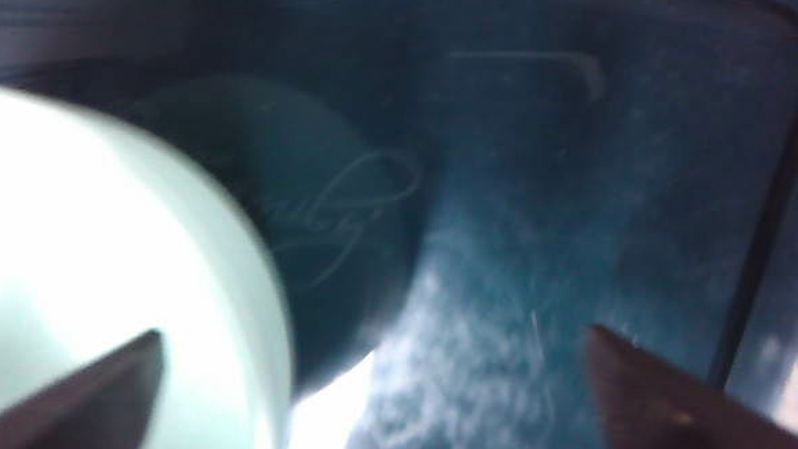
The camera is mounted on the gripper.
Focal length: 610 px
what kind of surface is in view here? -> it's a dark blue, glossy surface with reflections on it.
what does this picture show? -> a blurry close-up of a pale, rounded object next to a shiny dark blue surface, with dark gripper fingers at the bottom.
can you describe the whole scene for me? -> a smooth white or pale mint object with a curved edge fills the left side, and it's reflected in a shiny dark blue surface. there's faint cursive-style lettering on the surface and a thin dark line running down the right. two blurry dark gripper fingers poke in at the bottom.
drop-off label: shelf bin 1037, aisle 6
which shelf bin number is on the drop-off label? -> shelf bin 1037
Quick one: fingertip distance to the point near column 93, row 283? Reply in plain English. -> Roughly 8.4 cm.
